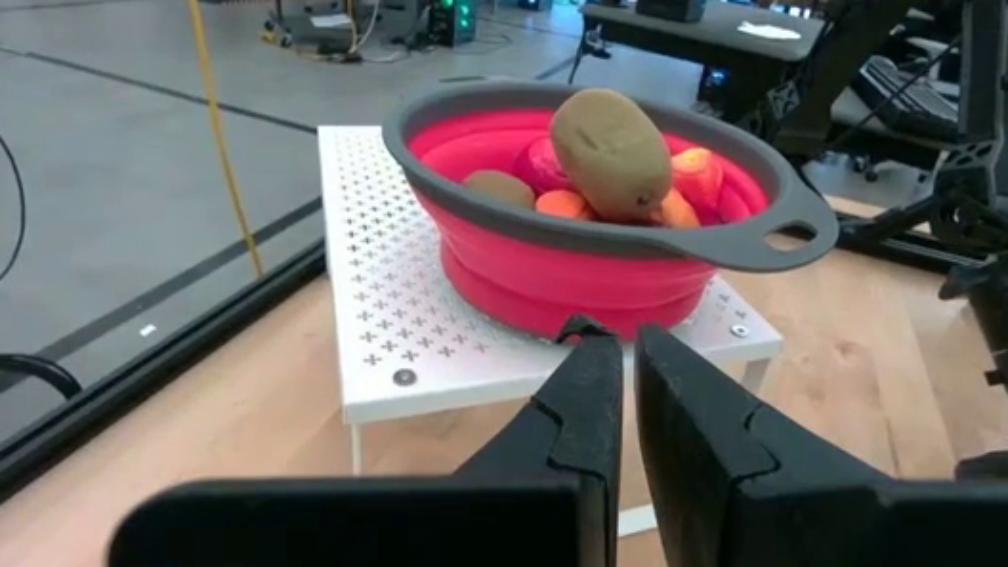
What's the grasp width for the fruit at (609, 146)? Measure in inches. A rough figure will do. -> About 2 inches.
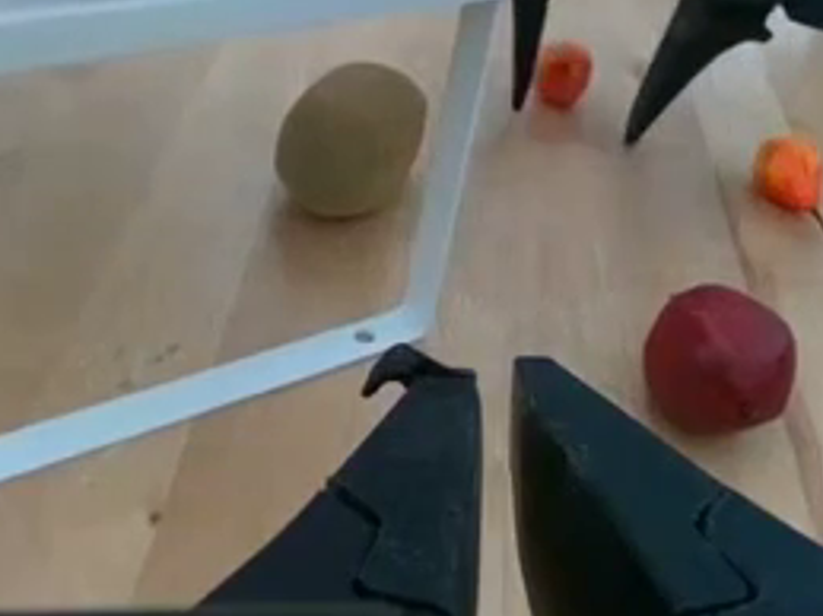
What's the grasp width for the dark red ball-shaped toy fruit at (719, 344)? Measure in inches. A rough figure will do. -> About 2 inches.
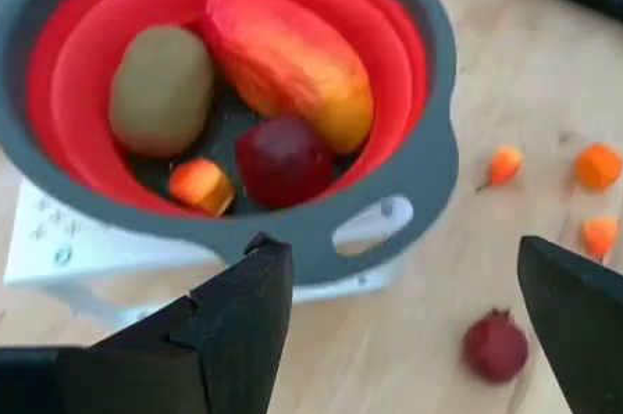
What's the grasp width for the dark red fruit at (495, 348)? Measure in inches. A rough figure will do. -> About 2 inches.
